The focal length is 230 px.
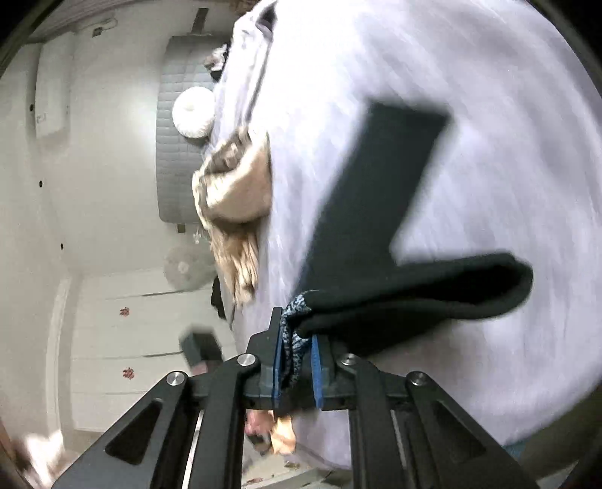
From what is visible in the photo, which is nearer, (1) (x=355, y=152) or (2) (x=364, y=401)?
(2) (x=364, y=401)

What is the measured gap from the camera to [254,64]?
50.2 cm

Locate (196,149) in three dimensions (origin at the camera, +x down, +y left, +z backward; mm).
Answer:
(-827, 759, -1522)

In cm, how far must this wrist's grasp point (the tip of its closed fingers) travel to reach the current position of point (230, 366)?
6.2

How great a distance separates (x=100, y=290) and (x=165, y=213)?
4.023ft

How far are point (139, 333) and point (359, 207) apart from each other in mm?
2369

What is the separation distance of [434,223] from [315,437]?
51.8 centimetres

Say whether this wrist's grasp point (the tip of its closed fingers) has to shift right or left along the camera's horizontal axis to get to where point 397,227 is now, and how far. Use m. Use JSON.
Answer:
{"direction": "right", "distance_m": 0.094}

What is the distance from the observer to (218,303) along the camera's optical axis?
225.4 centimetres

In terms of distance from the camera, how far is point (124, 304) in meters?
1.921

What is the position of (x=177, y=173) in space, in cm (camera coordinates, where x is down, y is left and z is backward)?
(-68.2, 96.8, -163.2)

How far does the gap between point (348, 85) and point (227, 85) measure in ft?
2.809

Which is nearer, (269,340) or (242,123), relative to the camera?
(269,340)

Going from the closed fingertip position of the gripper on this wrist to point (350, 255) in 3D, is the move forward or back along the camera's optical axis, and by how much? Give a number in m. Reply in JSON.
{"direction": "forward", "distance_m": 0.142}

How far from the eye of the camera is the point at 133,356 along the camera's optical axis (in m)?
1.603

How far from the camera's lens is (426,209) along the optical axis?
16.7cm

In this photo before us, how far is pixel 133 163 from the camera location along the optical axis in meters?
1.428

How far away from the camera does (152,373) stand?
62.57 inches

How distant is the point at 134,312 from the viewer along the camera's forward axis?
6.306 feet

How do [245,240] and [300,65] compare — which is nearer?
[300,65]

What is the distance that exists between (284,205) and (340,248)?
0.533ft

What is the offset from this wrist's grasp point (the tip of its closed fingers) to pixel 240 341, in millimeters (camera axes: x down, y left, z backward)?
(413, 296, -1026)

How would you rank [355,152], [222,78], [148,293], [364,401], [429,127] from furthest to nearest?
1. [148,293]
2. [222,78]
3. [355,152]
4. [429,127]
5. [364,401]

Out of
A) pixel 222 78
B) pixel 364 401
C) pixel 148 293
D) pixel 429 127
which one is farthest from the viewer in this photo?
pixel 148 293

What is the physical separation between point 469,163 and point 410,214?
0.243ft

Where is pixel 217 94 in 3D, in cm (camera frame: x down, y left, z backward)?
(-93.2, 44.7, -103.4)

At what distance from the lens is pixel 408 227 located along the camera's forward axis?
7.40 inches
